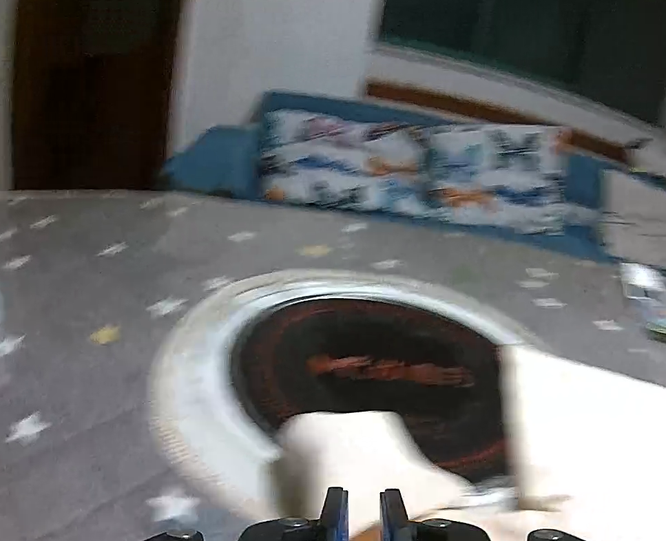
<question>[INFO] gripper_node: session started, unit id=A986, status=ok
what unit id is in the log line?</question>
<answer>A986</answer>
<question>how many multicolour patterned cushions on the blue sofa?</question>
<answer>two</answer>
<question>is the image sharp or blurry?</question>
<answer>blurry</answer>
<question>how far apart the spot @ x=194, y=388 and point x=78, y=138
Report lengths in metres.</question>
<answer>That's roughly 2.47 meters.</answer>
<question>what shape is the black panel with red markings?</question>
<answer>It's round.</answer>
